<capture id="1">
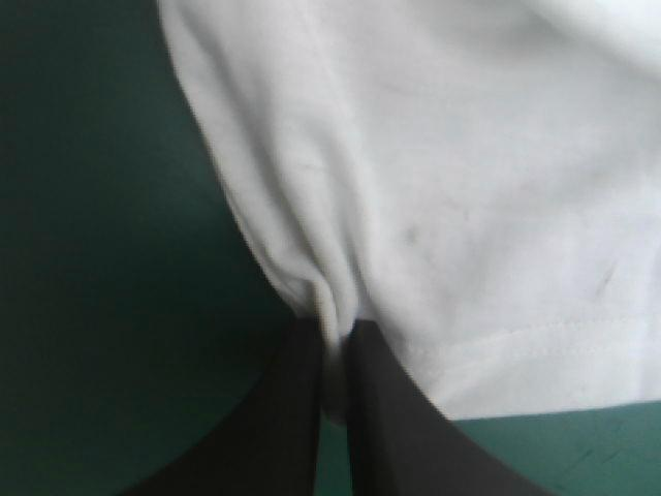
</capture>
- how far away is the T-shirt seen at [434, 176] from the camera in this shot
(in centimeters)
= 9.8
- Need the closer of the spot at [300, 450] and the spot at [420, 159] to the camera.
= spot at [300, 450]
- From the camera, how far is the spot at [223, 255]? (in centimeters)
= 10.3
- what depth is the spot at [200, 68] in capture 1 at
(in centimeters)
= 8.9
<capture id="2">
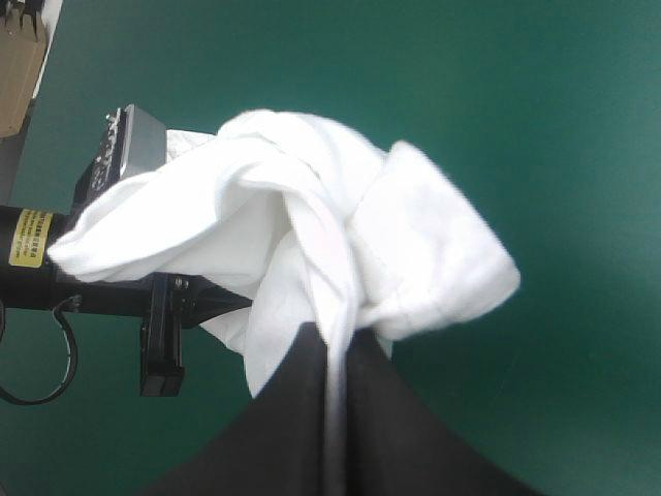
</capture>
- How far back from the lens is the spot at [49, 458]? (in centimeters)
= 55.4
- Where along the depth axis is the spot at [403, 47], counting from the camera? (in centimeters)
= 34.3
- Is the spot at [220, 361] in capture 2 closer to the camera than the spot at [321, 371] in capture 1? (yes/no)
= No
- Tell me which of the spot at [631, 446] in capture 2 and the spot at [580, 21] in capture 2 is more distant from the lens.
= spot at [580, 21] in capture 2
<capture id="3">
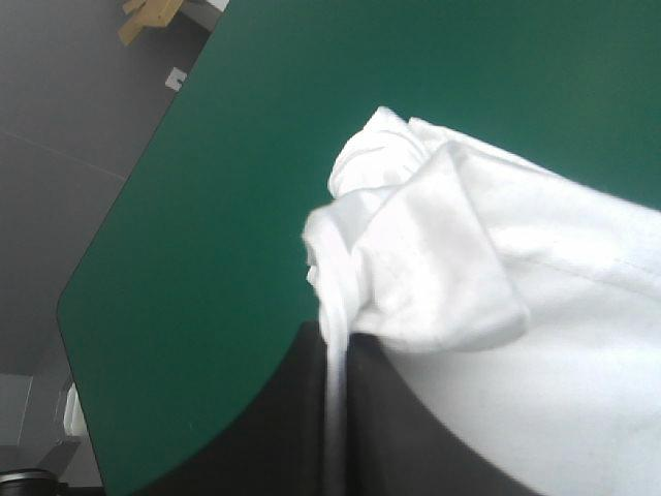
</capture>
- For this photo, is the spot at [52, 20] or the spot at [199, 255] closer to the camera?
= spot at [199, 255]
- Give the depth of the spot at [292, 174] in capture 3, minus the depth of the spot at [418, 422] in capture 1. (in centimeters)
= 39.2
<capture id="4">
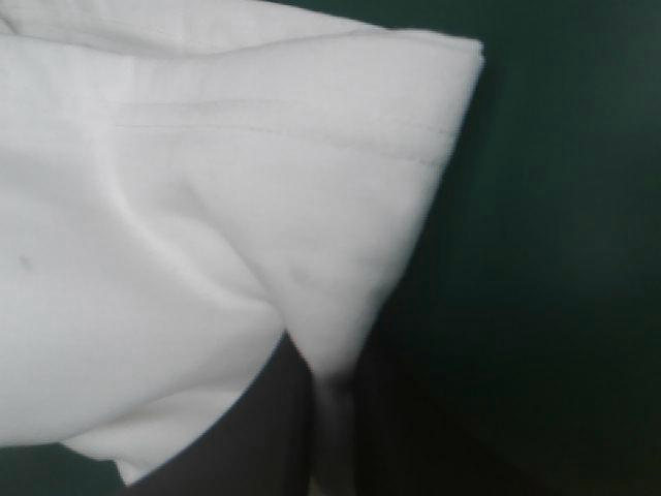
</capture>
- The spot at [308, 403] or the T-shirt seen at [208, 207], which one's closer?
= spot at [308, 403]
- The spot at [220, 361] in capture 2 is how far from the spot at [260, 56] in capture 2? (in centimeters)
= 25.8
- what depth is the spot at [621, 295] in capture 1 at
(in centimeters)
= 10.6
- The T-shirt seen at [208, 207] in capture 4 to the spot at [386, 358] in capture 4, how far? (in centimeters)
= 5.3
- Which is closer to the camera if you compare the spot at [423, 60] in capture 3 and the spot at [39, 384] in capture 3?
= spot at [423, 60] in capture 3
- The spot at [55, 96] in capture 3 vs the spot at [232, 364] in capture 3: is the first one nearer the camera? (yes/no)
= No
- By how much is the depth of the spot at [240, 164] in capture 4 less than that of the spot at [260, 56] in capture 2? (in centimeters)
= 33.1
